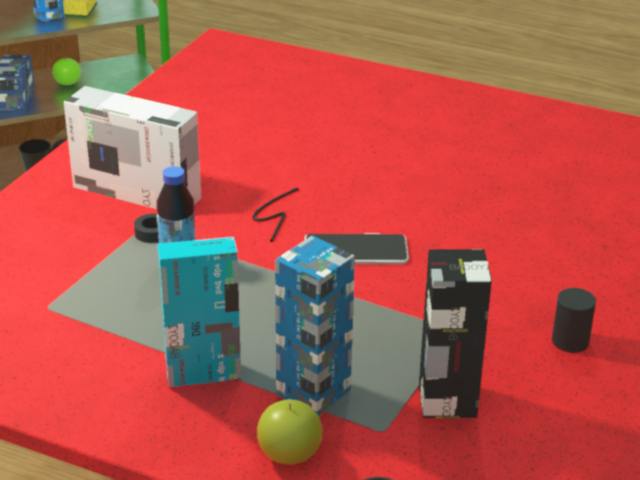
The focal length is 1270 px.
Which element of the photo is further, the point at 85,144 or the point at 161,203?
the point at 85,144

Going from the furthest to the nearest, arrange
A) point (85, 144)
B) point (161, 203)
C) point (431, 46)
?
point (431, 46), point (85, 144), point (161, 203)

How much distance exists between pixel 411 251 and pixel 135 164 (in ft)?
1.467

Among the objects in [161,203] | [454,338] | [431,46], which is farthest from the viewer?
[431,46]

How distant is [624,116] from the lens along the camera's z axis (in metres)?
2.265

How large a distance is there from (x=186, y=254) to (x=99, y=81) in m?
1.687

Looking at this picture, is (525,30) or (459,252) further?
(525,30)

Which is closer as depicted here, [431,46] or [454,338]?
[454,338]

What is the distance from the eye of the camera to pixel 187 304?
1.564 meters

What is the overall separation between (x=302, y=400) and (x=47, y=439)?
0.317m

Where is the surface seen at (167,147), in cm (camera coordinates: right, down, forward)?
(-23.0, -14.0, 191.4)

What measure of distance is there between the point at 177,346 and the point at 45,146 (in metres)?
1.639

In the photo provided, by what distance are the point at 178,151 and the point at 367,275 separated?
0.343 metres

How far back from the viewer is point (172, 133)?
6.219 feet

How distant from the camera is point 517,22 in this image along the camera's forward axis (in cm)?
445.2

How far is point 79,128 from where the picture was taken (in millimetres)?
1969

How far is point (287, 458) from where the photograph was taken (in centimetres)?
148.6

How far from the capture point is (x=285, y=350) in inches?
61.74

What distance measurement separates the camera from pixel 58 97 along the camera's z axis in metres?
3.047

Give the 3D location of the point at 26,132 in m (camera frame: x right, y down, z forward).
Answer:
(-0.833, -0.305, 3.593)

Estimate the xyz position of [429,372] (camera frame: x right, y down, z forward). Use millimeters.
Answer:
(134, 162, 1546)

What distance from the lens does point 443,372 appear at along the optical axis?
1546mm

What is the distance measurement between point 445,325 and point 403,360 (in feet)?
0.622
